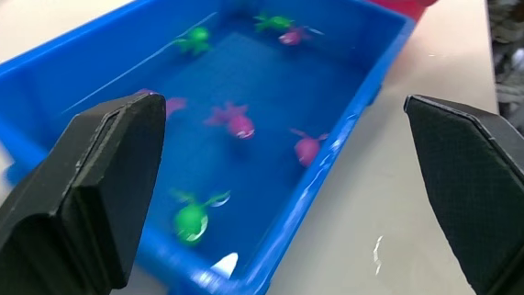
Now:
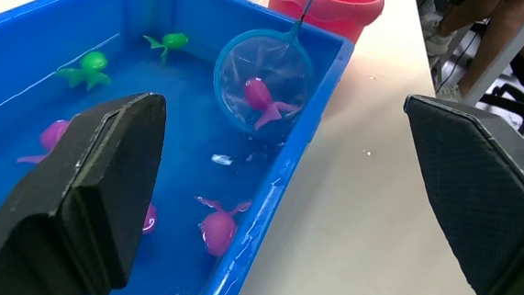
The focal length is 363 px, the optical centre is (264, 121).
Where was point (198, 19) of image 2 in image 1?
[282, 0]
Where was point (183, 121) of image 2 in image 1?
[268, 82]
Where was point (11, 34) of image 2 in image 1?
[154, 9]
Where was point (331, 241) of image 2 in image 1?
[386, 180]
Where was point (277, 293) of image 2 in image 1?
[342, 209]
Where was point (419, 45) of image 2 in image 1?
[482, 27]
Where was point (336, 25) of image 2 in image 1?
[400, 5]
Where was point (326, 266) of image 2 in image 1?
[381, 196]
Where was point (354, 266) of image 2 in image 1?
[404, 200]
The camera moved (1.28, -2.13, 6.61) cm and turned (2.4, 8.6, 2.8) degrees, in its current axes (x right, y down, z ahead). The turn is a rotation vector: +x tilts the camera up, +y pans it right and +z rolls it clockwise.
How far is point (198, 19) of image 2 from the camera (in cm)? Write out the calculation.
Match in image 1: (282, 0)
Lens distortion: small
Without the rotation = (282, 0) rotated by (-2.4, -8.6, -2.8) degrees = (222, 17)
Parallax in x = 222 - 198 = 24 px
Pixels from centre = 222 - 264 = -42 px
Depth = (focal length × move right - pixels from centre × move ahead) / parallax = (363 × 1.28 - (-42) × 6.61) / 24 = (464.64 - (-277.62)) / 24 = 742.26 / 24 = 30.9 cm
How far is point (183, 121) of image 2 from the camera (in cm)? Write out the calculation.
Match in image 1: (268, 82)
Lens distortion: small
Without the rotation = (268, 82) rotated by (-2.4, -8.6, -2.8) degrees = (212, 98)
Parallax in x = 212 - 183 = 29 px
Pixels from centre = 212 - 264 = -52 px
Depth = (focal length × move right - pixels from centre × move ahead) / parallax = (363 × 1.28 - (-52) × 6.61) / 29 = (464.64 - (-343.72)) / 29 = 808.36 / 29 = 27.9 cm
